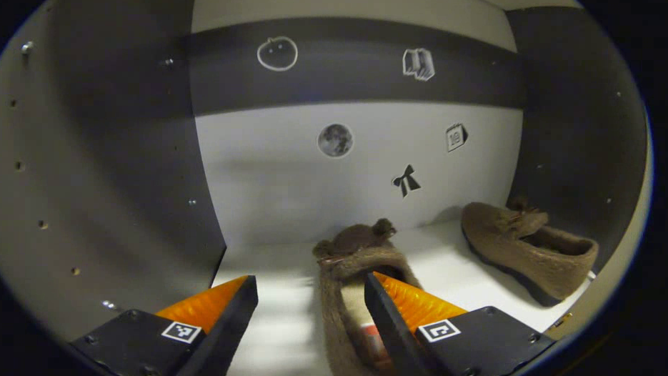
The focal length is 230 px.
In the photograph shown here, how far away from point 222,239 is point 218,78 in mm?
232

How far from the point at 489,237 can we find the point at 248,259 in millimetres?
311

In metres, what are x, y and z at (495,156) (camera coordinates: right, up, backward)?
(0.270, 0.052, -0.307)

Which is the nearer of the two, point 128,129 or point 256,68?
point 128,129

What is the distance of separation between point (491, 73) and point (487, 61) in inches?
0.88

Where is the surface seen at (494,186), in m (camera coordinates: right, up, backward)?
(0.287, -0.002, -0.333)

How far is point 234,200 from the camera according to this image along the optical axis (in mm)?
263

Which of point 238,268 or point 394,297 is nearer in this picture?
point 394,297

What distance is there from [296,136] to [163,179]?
0.473 feet

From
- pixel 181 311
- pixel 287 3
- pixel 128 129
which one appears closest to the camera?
pixel 181 311

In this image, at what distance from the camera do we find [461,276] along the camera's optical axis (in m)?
0.230

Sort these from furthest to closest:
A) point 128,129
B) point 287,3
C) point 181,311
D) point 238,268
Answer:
1. point 238,268
2. point 287,3
3. point 128,129
4. point 181,311

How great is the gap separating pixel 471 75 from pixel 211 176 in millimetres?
383

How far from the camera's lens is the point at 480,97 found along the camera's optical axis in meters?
0.260

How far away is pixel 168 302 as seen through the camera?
123 millimetres

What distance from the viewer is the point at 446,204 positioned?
327 millimetres

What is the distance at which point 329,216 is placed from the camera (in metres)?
0.293

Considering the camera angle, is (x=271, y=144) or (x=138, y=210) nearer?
(x=138, y=210)

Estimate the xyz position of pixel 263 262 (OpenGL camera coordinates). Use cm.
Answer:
(-8.8, -11.1, -27.1)

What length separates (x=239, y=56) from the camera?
188mm

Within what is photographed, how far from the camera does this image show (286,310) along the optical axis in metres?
0.200

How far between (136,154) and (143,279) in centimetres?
9.9

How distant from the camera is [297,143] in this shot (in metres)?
0.242
